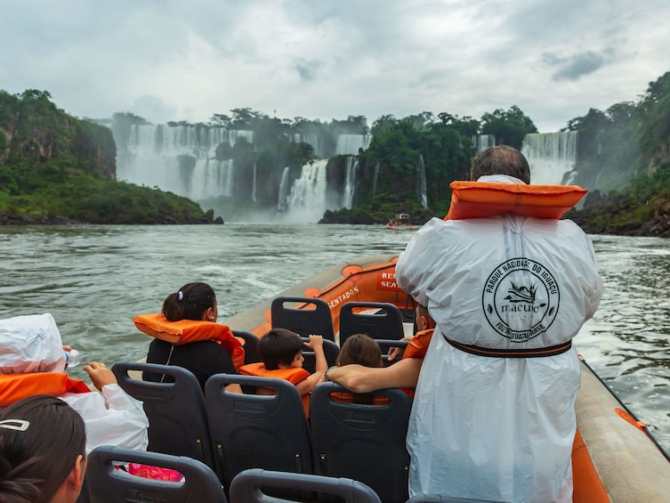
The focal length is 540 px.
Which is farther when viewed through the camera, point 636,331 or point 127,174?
point 127,174

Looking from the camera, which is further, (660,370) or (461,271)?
(660,370)

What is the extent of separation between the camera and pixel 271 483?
154cm

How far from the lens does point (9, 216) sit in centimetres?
4812

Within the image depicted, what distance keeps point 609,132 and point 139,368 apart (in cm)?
7780

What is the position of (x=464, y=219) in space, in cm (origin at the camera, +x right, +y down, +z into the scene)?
(44, -11, 182)

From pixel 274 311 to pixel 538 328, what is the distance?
336 cm

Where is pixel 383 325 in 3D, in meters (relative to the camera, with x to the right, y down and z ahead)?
(0.41, 0.61, 4.45)

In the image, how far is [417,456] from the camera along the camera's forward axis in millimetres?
1934

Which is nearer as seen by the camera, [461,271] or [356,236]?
[461,271]

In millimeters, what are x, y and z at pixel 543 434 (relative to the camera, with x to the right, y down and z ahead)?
(668, 585, 1727)

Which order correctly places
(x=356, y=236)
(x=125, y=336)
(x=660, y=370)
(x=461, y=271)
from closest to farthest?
(x=461, y=271) → (x=660, y=370) → (x=125, y=336) → (x=356, y=236)

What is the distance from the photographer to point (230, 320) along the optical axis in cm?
582

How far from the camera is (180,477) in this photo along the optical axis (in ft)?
7.27

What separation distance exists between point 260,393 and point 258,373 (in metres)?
0.14

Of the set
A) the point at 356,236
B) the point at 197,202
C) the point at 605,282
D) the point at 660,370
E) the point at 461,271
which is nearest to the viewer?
the point at 461,271

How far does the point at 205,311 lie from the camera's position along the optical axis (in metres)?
3.05

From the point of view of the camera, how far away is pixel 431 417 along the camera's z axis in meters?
1.86

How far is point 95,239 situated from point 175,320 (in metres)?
28.7

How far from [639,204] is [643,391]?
41.2 m

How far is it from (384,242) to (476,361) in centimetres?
2876

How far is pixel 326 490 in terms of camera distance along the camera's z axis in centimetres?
149

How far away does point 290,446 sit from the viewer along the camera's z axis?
8.17ft
